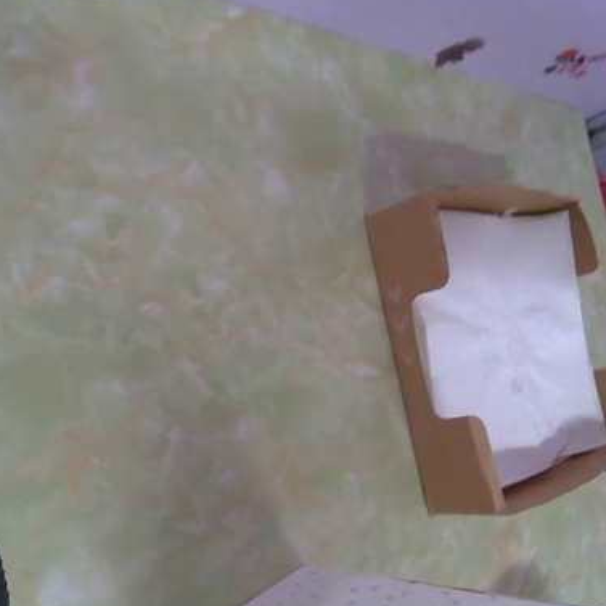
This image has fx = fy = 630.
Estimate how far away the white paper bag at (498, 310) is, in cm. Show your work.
True span ≈ 19.9 cm
Edge pixels: (481, 214), (528, 476)
Span in the image = √((528 - 481)² + (476 - 214)²) = 266 px
Depth = focal length · true span / span in the image = 630 · 19.9 / 266 = 47.1 cm
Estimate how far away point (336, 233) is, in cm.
41.0
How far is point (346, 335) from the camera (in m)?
0.399
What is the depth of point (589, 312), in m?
0.617
